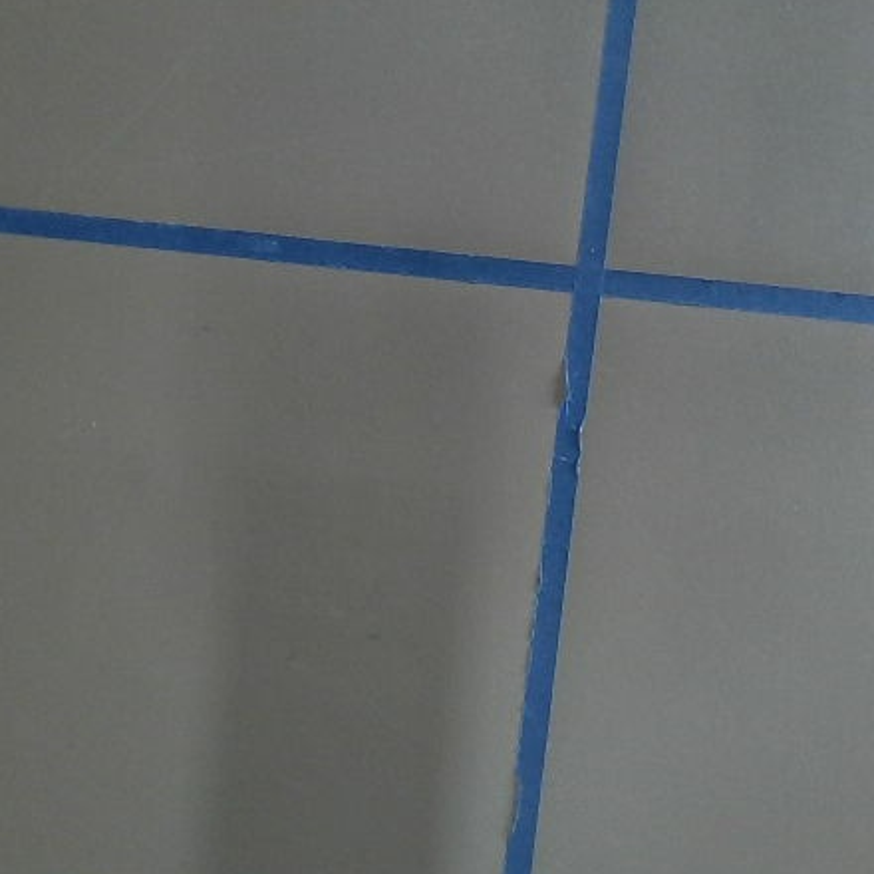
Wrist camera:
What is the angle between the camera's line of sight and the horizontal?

83°.

